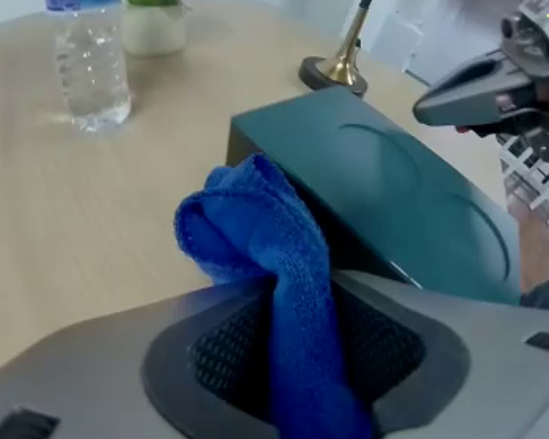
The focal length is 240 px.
depth of the point at column 300, row 36
(in cm)
about 49.8 cm
Which is nearer to the camera, would you say: the point at column 447, row 134 or the teal tray located at column 413, row 193?
the teal tray located at column 413, row 193
How much distance separates the camera from the point at column 466, row 341? (in cm)
about 5.0 cm
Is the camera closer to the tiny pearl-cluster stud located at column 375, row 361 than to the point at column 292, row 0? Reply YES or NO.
not in frame
Camera distance of the blue cloth located at column 256, row 223? (in cm)
about 10.6 cm
